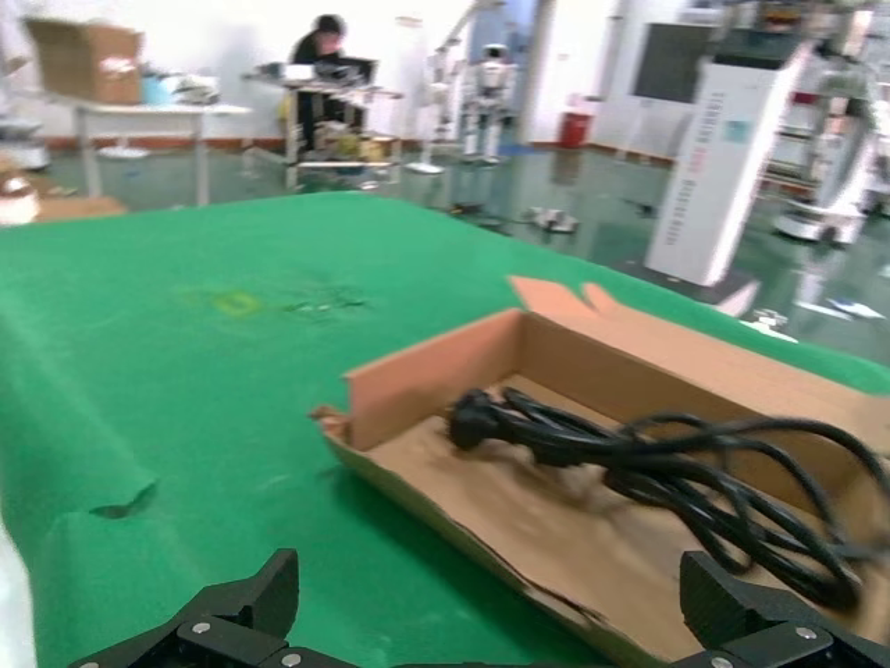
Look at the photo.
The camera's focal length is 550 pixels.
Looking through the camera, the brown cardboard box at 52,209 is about 66 inches away.
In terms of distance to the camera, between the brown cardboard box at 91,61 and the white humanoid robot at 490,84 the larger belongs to the white humanoid robot.
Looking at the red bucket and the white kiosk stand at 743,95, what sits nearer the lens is the white kiosk stand.
